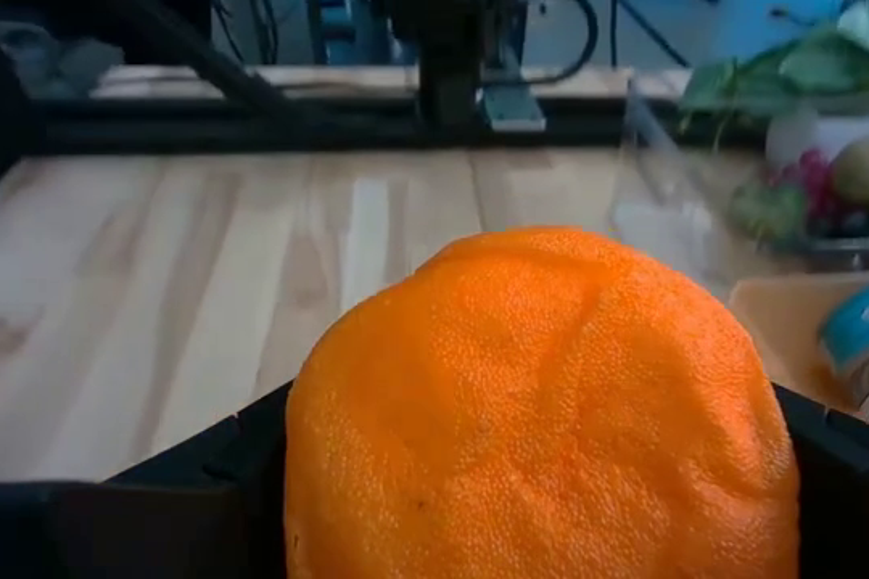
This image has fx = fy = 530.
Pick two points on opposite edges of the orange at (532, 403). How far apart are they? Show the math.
Real size ≈ 6.4 cm
Opposite edges: (288, 403), (776, 403)
Size in the image = 776 - 288 = 488 px
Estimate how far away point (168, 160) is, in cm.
44.2
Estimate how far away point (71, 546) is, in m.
0.037
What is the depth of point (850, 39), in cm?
37.2
